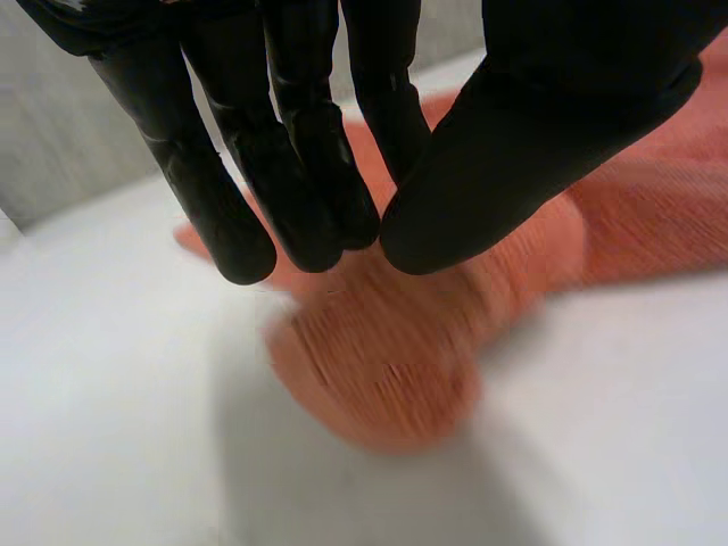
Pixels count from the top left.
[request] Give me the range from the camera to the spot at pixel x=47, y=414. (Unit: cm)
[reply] 22.5 cm
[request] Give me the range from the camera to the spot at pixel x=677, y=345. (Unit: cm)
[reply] 14.8 cm
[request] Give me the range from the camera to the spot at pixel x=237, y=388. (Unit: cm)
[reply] 19.5 cm
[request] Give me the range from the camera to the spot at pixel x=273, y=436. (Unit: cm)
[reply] 16.6 cm
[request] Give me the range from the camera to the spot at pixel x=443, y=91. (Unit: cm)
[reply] 51.9 cm
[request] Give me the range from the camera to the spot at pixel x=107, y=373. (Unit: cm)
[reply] 23.8 cm
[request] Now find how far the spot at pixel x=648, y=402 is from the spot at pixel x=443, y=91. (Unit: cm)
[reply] 46.1 cm
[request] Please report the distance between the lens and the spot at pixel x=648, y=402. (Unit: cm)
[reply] 13.5 cm
